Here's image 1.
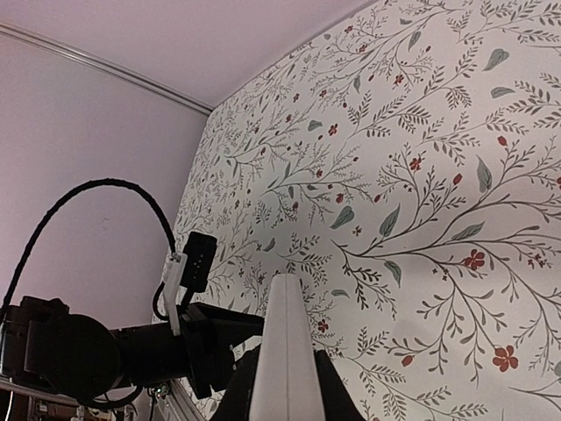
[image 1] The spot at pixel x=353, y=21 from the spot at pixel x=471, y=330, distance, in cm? 45.8
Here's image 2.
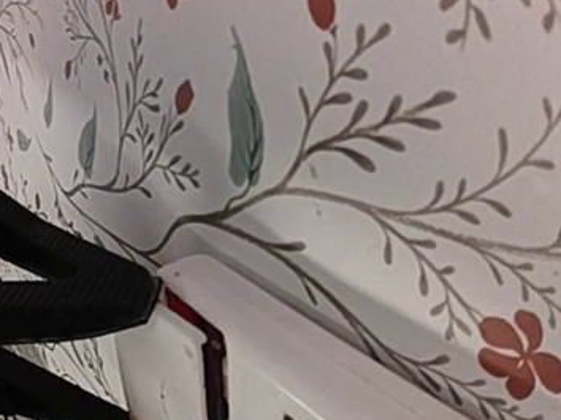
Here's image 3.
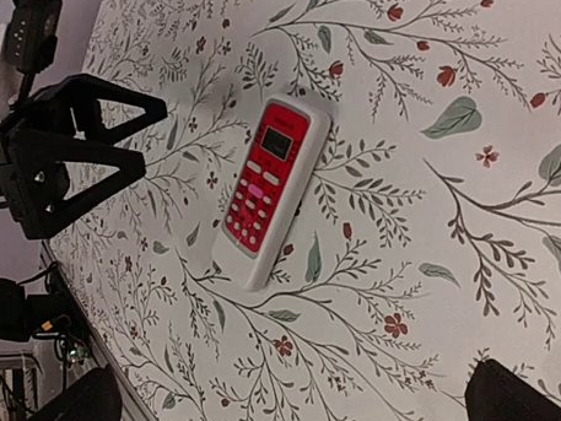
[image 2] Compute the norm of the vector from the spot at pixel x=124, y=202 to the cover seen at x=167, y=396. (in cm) 7.3
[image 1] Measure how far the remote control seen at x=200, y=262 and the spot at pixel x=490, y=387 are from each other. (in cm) 25.3
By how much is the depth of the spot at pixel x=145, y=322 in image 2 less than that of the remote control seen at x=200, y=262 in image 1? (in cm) 15.5
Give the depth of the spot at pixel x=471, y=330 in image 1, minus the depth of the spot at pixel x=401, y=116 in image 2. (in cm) 9.3
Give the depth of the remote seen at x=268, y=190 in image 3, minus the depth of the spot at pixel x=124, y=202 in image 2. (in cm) 10.6
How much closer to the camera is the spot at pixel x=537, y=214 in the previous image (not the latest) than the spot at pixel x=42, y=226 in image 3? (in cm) 15.8
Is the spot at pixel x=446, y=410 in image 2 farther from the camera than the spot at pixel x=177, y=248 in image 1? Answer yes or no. No
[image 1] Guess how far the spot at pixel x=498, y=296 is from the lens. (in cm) 16.3
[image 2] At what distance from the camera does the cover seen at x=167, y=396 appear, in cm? 11.1
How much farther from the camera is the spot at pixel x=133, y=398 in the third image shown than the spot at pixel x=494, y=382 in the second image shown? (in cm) 36.6
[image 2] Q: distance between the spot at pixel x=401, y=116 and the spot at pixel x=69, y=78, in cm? 14.5
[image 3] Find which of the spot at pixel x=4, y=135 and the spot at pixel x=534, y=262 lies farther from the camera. spot at pixel x=4, y=135
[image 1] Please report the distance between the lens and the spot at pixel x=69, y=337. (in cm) 14.6
